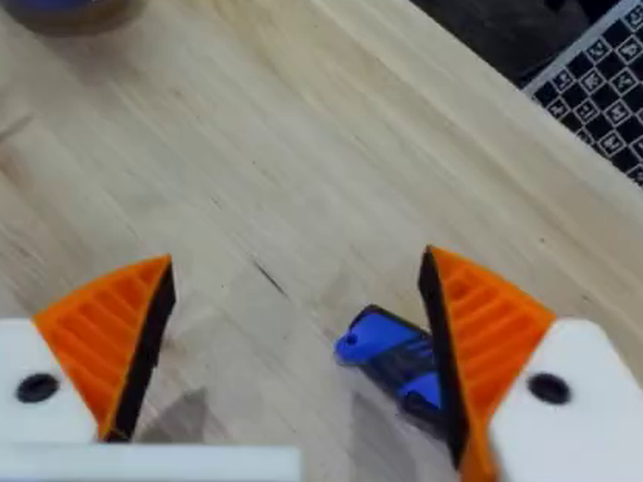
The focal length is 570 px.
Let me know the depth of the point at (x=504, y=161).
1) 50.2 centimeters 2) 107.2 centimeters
1)
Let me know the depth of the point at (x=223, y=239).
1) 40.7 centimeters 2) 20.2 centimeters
1)
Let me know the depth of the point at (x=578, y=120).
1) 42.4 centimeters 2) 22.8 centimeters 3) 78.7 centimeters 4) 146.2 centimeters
4)
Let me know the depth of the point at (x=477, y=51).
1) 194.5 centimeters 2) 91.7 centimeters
1)
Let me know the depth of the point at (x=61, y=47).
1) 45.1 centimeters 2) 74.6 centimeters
1)
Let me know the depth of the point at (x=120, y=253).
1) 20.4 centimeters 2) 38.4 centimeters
2)
